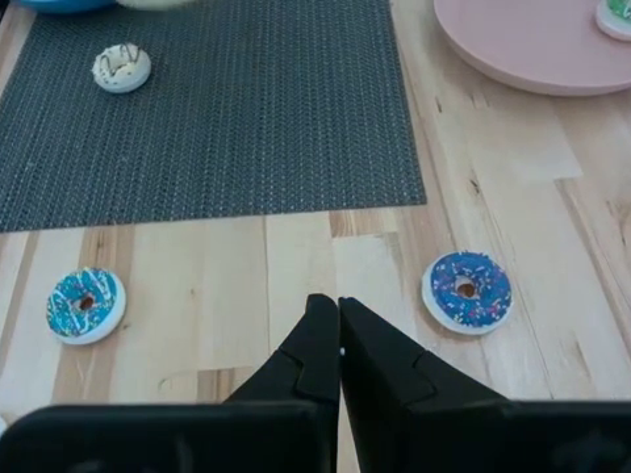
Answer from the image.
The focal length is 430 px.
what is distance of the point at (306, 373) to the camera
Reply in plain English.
Depth: 0.066m.

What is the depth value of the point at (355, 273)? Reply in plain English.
I'd estimate 0.272m.

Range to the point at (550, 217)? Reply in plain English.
0.283m, roughly.

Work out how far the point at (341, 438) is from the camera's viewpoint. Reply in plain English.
About 0.227m.

